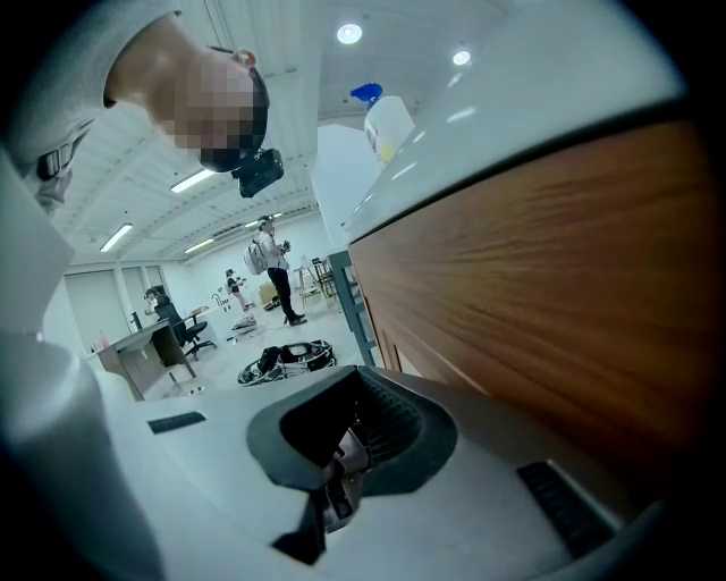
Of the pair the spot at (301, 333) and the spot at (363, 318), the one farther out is the spot at (301, 333).
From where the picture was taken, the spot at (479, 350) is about 51 millimeters away.
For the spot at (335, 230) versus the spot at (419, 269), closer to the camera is the spot at (419, 269).
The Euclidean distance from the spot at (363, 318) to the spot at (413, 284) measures 901 millimeters.
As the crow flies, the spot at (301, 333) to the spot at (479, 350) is 2201 millimeters.
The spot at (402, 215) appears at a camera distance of 77 millimeters.
